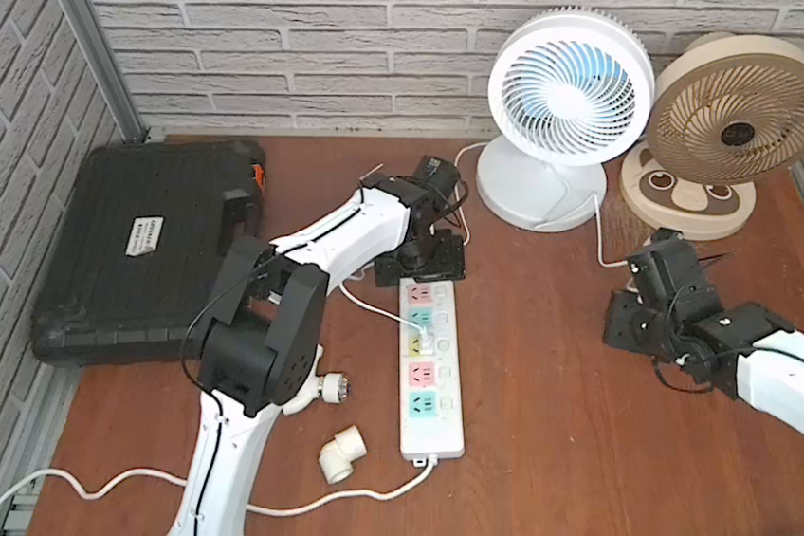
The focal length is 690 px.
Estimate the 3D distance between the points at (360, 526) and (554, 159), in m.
0.54
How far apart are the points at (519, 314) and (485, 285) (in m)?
0.07
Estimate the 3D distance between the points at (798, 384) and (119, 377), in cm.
82.3
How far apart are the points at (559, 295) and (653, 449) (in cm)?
24.8
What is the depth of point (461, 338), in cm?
97.4
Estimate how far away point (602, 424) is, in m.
0.91
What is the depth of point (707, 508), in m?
0.84
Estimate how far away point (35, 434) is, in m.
0.94
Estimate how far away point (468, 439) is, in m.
0.88
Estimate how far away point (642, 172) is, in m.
1.15
